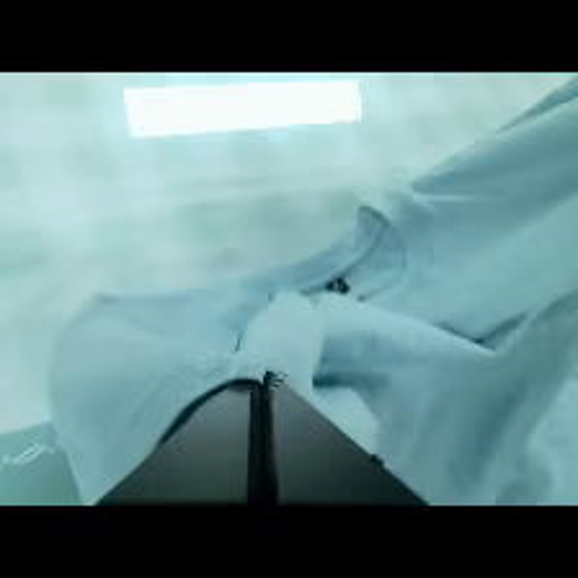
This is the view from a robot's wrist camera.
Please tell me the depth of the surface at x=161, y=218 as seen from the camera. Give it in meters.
The distance from the camera to the surface at x=161, y=218 is 0.540 meters.

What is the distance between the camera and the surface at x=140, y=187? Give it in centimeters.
The camera sees the surface at x=140, y=187 at a depth of 54.7 centimeters.

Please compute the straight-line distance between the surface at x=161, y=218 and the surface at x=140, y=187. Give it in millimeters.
Straight-line distance, the surface at x=161, y=218 to the surface at x=140, y=187: 35 millimeters.

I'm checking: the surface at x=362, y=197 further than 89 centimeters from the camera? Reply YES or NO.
NO.

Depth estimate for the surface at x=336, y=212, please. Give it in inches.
The camera sees the surface at x=336, y=212 at a depth of 24.2 inches.

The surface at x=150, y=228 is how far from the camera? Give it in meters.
The camera sees the surface at x=150, y=228 at a depth of 0.533 meters.

